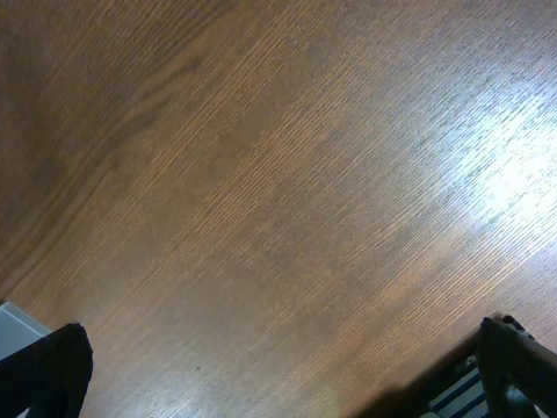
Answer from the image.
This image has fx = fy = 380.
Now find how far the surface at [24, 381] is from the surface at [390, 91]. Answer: 258 millimetres.
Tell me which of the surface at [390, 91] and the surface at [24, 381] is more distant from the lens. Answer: The surface at [390, 91].
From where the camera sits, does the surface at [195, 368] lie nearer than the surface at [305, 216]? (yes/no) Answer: No.
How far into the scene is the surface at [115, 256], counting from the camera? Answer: 300 millimetres.
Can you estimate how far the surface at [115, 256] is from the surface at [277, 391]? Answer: 189 millimetres.
